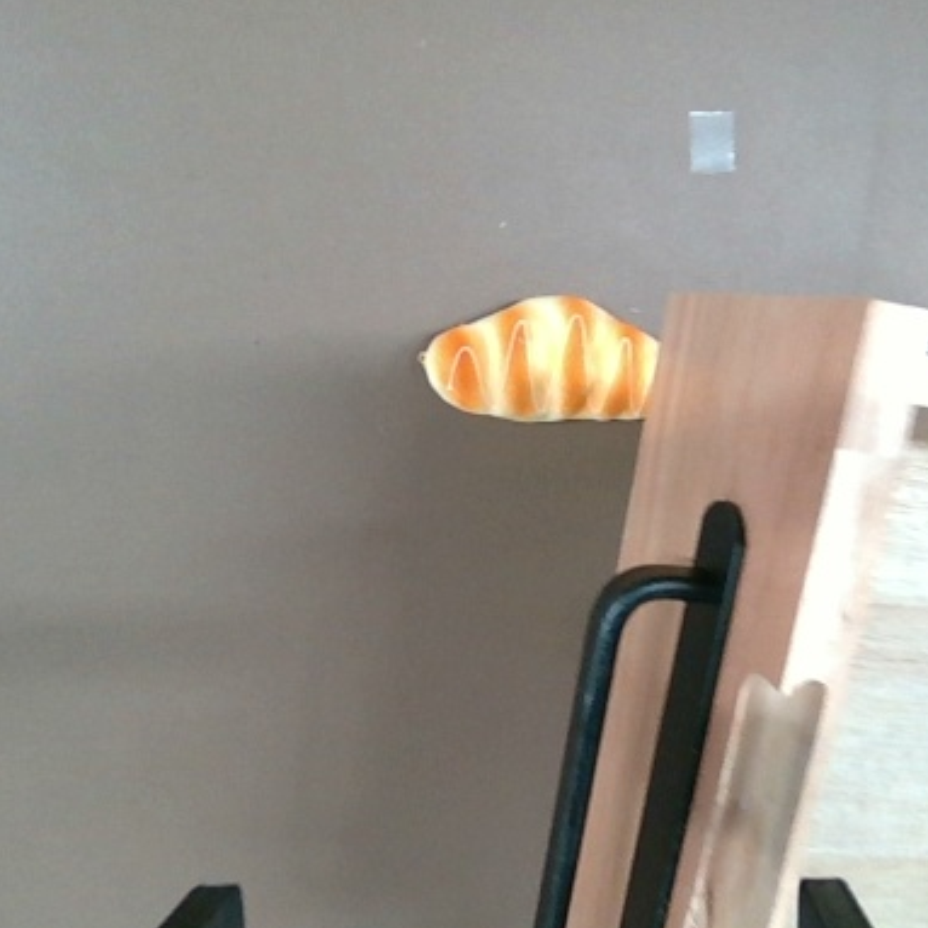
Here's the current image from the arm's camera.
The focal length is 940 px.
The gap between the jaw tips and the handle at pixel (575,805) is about 10.6 centimeters.
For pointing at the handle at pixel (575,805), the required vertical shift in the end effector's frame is down.
